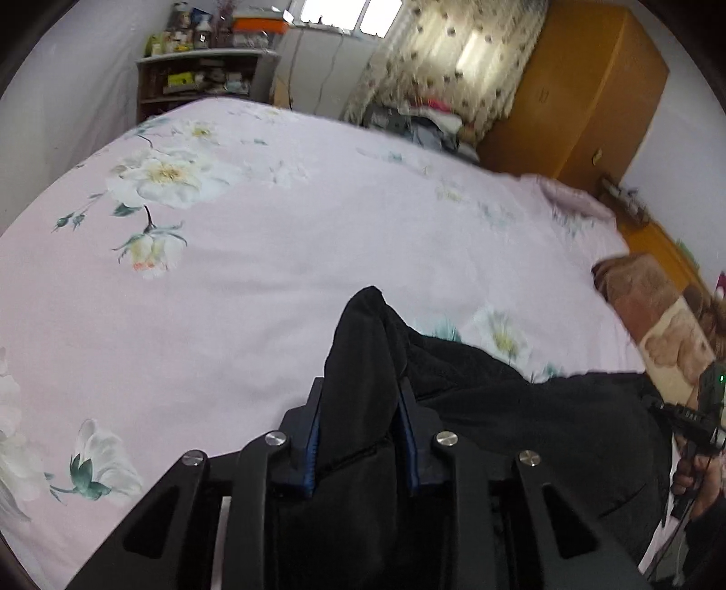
### Estimate the real-world distance between the pink floral sheet at (282,291) and the spot at (424,433). (Unit: mm) Roughly is fine. Return JSON.
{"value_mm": 215}

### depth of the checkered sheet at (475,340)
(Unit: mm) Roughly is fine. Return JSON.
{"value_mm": null}

